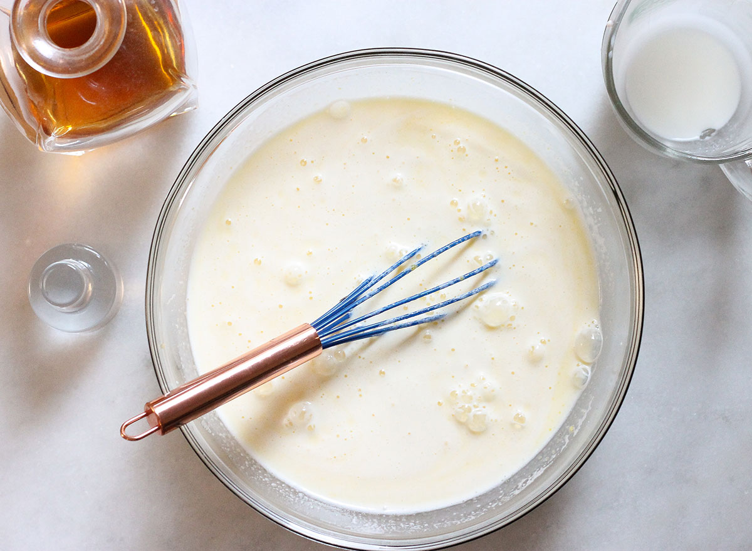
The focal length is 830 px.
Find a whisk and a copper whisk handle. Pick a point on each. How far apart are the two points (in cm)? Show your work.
Whisk: pixel (301, 345), depth: about 39.6 cm
Copper whisk handle: pixel (227, 381), depth: about 38.0 cm
Gap in the image plane: about 3.6 cm
Depth gap = 39.6 - 38.0 = 1.6 cm
Total distance = sqrt(gap in the image plane^2 + depth gap^2) = sqrt(3.6^2 + 1.6^2) = 3.9 cm
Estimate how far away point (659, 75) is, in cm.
43.4
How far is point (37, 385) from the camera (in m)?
0.465
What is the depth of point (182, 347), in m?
0.458
